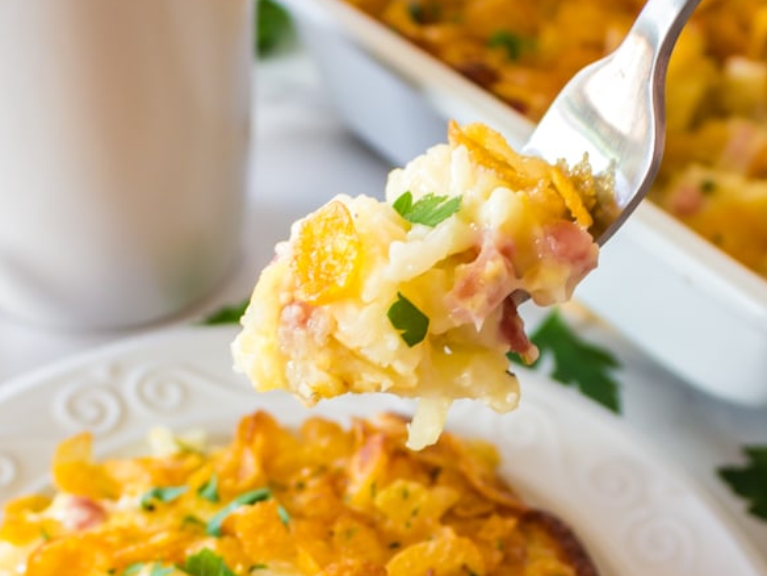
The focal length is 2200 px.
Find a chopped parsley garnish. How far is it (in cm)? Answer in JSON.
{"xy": [579, 362], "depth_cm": 46.4}
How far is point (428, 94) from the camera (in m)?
0.48
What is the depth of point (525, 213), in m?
0.33
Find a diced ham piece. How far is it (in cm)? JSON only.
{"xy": [481, 286], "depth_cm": 32.5}
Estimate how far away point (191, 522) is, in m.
0.38
